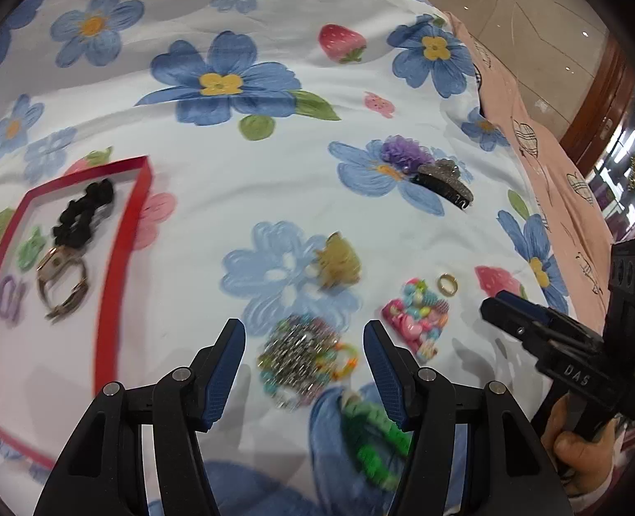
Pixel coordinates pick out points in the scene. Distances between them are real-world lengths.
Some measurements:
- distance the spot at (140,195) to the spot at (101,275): 0.083m
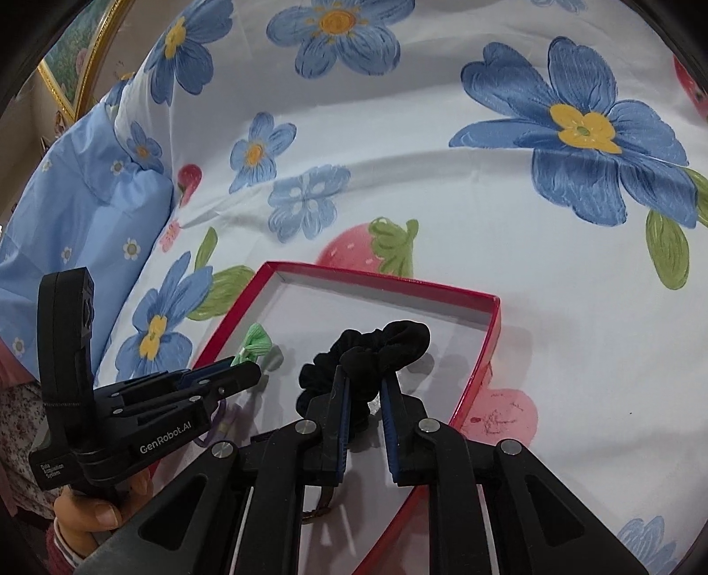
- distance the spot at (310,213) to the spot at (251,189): 0.122m
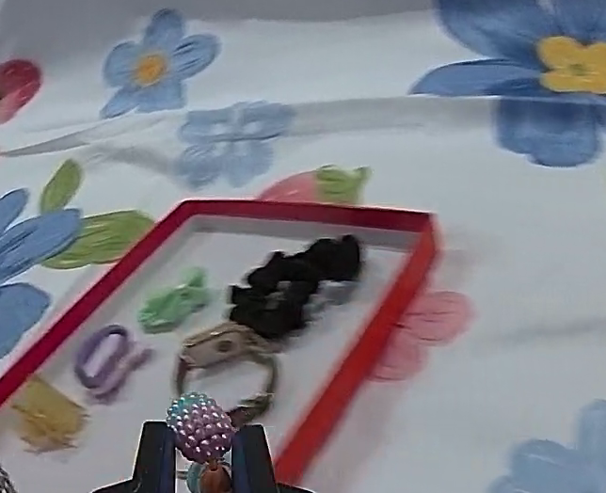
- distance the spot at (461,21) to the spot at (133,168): 0.339m
